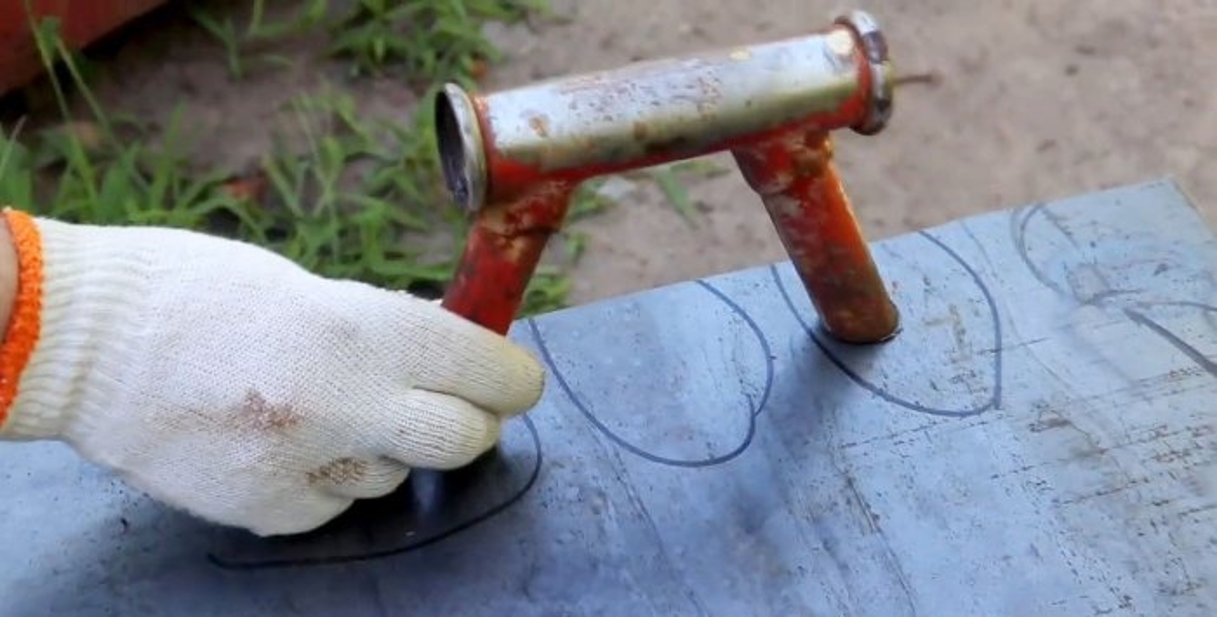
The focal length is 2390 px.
### How much is the width of the cylindrical metal sleeve at pixel (673, 108), in m? A rough figure will do.
0.03

### The cylindrical metal sleeve at pixel (673, 108) — depth, in m? A rough figure will do.
0.74

### In actual size, not how it looks in the picture, is the red painted metal leg at pixel (821, 233) or the cylindrical metal sleeve at pixel (673, 108) bigger?
cylindrical metal sleeve

### Would you mind estimating how wide the rusty metal tool is, in m? A rough figure will do.
0.14

### Find the real distance, not the image one, between the red painted metal leg at pixel (821, 233) and the rusty metal tool at pixel (671, 126). Report lengths in m. A rough figure will do.
0.09

